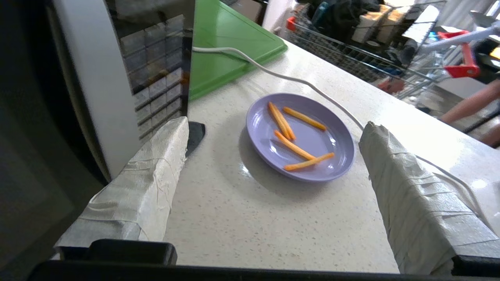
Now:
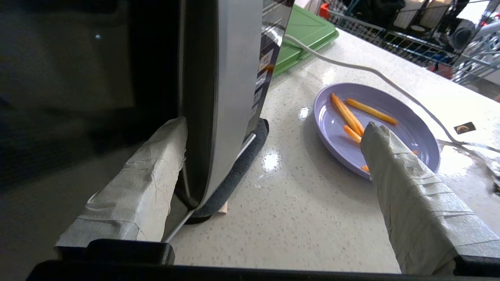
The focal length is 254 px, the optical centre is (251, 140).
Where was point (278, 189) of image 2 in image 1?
[206, 184]
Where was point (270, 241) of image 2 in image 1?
[192, 226]
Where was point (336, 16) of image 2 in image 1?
[301, 29]
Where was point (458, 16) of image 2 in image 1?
[403, 35]
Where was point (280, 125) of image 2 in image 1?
[218, 129]
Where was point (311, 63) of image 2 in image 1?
[258, 74]
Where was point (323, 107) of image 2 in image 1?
[259, 113]
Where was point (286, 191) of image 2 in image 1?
[213, 185]
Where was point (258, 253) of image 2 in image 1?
[179, 236]
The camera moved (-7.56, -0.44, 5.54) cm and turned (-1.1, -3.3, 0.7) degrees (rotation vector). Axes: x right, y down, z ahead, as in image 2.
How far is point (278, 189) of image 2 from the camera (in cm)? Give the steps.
Match in image 1: (206, 184)
Lens distortion: small
With the camera's turn undone = (206, 184) rotated by (1.1, 3.3, -0.7) degrees = (222, 179)
Shift in x = 222 − 278 = -56 px
Pixels from centre = 222 − 251 = -29 px
Depth = (focal length × move right − pixels from centre × move ahead) / shift = (254 × (-7.56) − (-29) × 5.54) / (-56) = (-1920.24 − (-160.66)) / (-56) = -1759.58 / (-56) = 31.4 cm
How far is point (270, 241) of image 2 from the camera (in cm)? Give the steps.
Match in image 1: (192, 226)
Lens distortion: small
With the camera's turn undone = (192, 226) rotated by (1.1, 3.3, -0.7) degrees = (209, 220)
Shift in x = 209 − 270 = -61 px
Pixels from centre = 209 − 251 = -42 px
Depth = (focal length × move right − pixels from centre × move ahead) / shift = (254 × (-7.56) − (-42) × 5.54) / (-61) = (-1920.24 − (-232.68)) / (-61) = -1687.56 / (-61) = 27.7 cm
